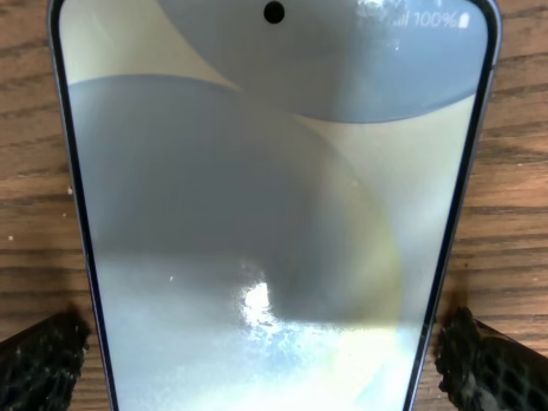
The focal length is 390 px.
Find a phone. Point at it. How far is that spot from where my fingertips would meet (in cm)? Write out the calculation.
Where the fingertips would meet: at (265, 335), depth ≈ 9.5 cm
Phone: at (274, 108), depth ≈ 6.7 cm
Forward = object depth - fingertip depth = 6.7 - 9.5 = -2.8 cm
Right of the fingertips ≈ 0.2 cm
Down from the fingertips ≈ -5.0 cm
Distance = √(forward² + right² + down²) = √((-2.8)² + 0.2² + (-5.0)²) = 5.7 cm
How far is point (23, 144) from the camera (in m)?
0.078
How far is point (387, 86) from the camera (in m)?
0.065
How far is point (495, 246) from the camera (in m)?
0.088
